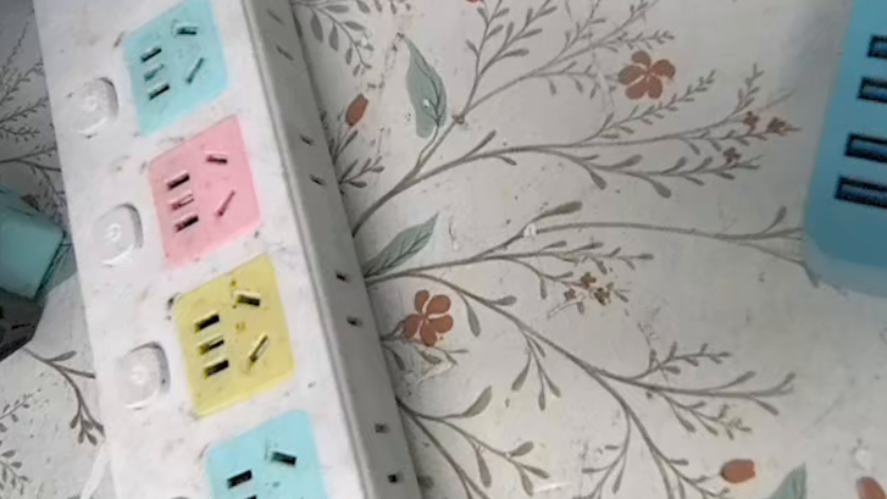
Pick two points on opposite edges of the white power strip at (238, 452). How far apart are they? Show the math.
Real size ≈ 8.2 cm
Edges: (112, 475), (399, 423)
Size in the image = √((399 - 112)² + (475 - 423)²) = 292 px
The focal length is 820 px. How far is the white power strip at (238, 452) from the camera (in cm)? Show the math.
Distance = focal length × real size / size in the image = 820 × 8.2 / 292 = 23.0 cm
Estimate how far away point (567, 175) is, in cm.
23.4
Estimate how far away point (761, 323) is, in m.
0.210
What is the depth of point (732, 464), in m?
0.206
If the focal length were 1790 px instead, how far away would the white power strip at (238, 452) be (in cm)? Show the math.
Distance = focal length × real size / size in the image = 1790 × 8.2 / 292 = 50.3 cm
